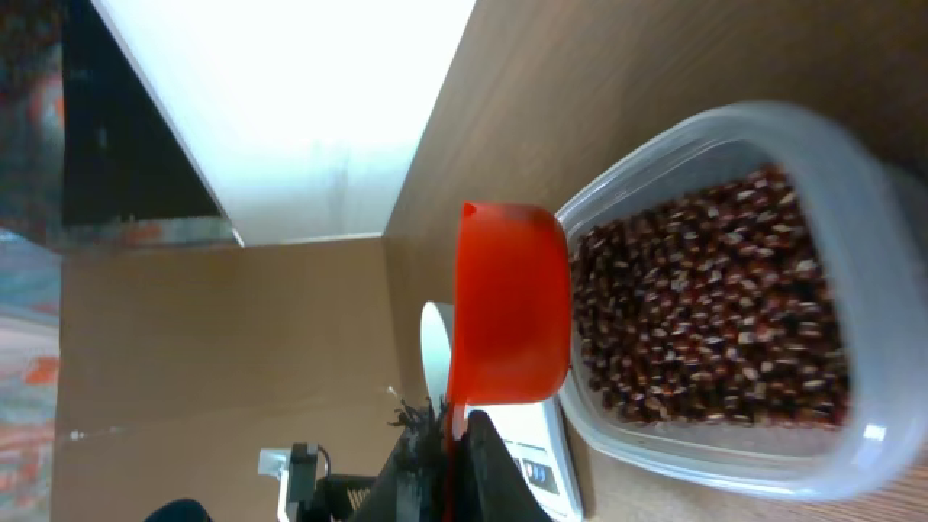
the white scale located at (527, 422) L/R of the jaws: Right.
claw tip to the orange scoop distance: 0.019 m.
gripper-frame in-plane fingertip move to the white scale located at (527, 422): Right by 0.058 m / down by 0.232 m.
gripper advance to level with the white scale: 0.247 m.
